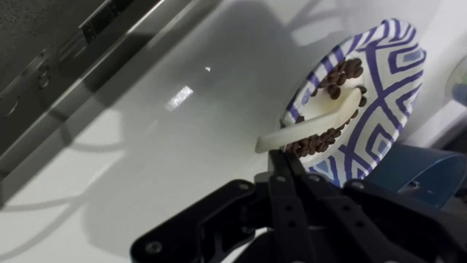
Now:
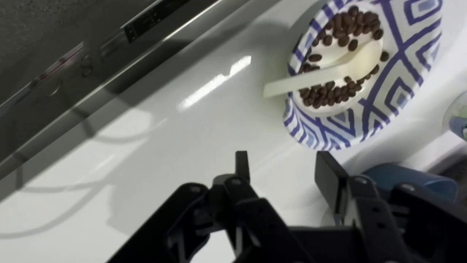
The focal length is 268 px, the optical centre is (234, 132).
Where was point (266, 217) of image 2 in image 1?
on the gripper
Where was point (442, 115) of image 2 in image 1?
[444, 85]
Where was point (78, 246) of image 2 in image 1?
out of view
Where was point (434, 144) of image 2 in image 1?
[437, 116]
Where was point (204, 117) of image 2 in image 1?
[181, 121]
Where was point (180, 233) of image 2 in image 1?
on the gripper
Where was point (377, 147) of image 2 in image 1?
hidden
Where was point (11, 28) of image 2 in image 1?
out of view
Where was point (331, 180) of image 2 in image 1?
on the gripper
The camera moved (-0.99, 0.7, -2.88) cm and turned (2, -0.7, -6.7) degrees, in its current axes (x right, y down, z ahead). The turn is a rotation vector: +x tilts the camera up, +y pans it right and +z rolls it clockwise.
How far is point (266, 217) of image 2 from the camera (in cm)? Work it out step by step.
Same point in image 1: it moves with the camera, so can't triangulate
Estimated depth ≈ 9.3 cm
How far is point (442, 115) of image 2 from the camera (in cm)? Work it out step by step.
Same point in image 1: (444, 85)
Lens distortion: small
Without the rotation = (444, 85) rotated by (-2, 0.7, 6.7) degrees = (452, 119)
Disparity in x = 452 - 442 = 10 px
Pixels from centre = 452 - 234 = 218 px
Depth = (focal length × move right - pixels from centre × move ahead) / disparity = (268 × (-0.99) - 218 × (-2.88)) / 10 = (-265.32 - (-627.84)) / 10 = 362.52 / 10 = 36.3 cm
